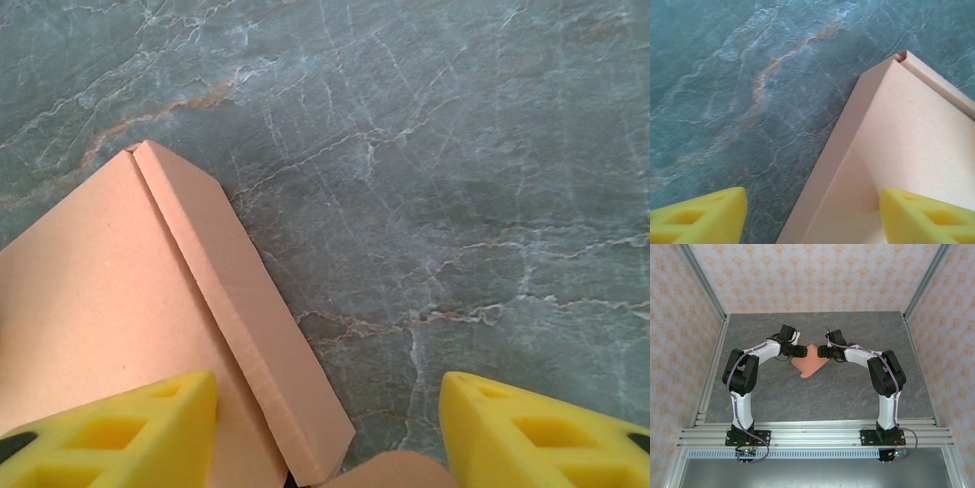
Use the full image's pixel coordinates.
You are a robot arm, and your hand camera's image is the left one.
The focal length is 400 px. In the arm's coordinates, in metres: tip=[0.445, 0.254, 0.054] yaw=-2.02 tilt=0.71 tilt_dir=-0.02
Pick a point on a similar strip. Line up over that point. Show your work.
Similar strip: at (239, 315)
Going straight down, the gripper lands at: (366, 370)
Offset right in the image ≈ -0.023 m
Offset up in the image ≈ 0.017 m
Image right, in the arm's axes = (cos(yaw), sin(yaw)) = (cos(-2.02), sin(-2.02)) = (-0.434, -0.901)
Image up, in the arm's axes = (-sin(yaw), cos(yaw)) = (0.901, -0.434)
Move = offset right * image right + offset up * image up = -0.023 * (-0.434, -0.901) + 0.017 * (0.901, -0.434) = (0.025, 0.013) m
Target = tip + move = (0.445, 0.254) + (0.025, 0.013) = (0.470, 0.267) m
Length of the move = sqrt(0.025^2 + 0.013^2) = 0.028 m
Lined up to begin with (within 0.02 m)? 0.028 >= 0.02, so no
